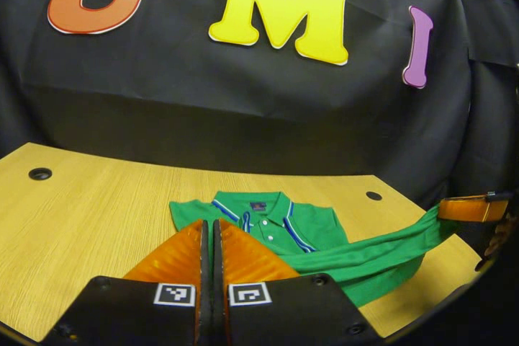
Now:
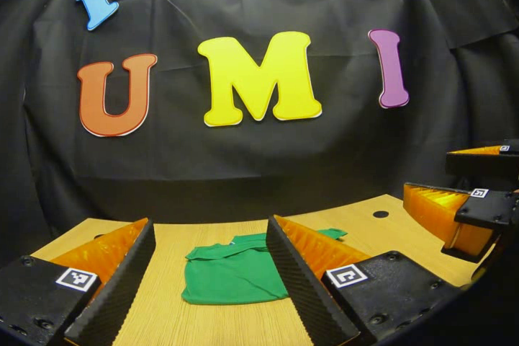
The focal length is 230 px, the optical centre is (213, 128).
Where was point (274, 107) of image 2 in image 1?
[298, 39]
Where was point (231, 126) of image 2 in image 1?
[241, 46]
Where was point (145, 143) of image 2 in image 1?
[122, 48]
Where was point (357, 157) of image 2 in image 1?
[367, 124]
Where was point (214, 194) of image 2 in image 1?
[197, 131]
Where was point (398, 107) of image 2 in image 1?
[414, 88]
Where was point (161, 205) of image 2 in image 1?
[126, 132]
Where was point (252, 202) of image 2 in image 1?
[244, 147]
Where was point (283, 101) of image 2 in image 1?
[310, 36]
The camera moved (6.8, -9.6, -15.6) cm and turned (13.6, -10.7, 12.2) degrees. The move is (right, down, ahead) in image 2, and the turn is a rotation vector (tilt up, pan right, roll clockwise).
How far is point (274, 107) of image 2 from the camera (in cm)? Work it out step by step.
Match in image 1: (298, 39)
Lens distortion: too large to triangulate
Depth by eye ≈ 63.4 cm
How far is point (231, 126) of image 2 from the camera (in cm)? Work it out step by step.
Match in image 1: (241, 46)
Lens distortion: too large to triangulate
Depth by eye ≈ 65.1 cm
